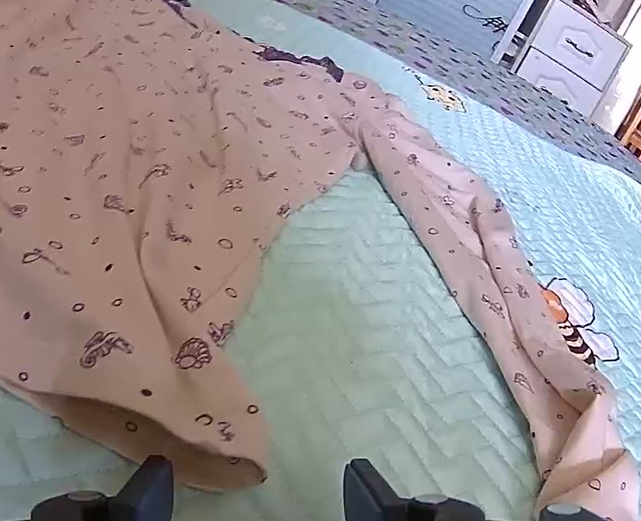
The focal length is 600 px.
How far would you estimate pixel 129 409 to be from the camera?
0.164m

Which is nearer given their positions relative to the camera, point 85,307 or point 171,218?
point 85,307

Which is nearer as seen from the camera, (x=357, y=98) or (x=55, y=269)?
(x=55, y=269)

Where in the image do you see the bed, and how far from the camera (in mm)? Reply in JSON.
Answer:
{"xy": [366, 317], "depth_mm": 282}

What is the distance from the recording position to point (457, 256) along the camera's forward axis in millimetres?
352

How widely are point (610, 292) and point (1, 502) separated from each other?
0.493 meters

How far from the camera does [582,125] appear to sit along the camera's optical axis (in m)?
1.410

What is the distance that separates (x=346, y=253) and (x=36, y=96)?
199 millimetres

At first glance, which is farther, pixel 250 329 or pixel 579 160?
pixel 579 160

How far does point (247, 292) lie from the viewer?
0.243m

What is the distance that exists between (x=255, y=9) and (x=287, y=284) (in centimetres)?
63.2

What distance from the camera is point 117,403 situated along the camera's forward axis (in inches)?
6.49

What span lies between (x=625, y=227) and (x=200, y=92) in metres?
0.586

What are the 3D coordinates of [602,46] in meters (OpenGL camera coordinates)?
(1.154, 0.890, -2.186)

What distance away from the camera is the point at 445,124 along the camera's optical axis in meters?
0.688

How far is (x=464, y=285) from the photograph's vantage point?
1.091 ft

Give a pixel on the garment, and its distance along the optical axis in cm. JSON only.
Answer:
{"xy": [1, 156], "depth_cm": 24.9}

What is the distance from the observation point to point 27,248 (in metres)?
0.207

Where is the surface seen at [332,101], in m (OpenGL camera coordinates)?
(0.011, 0.136, -0.508)
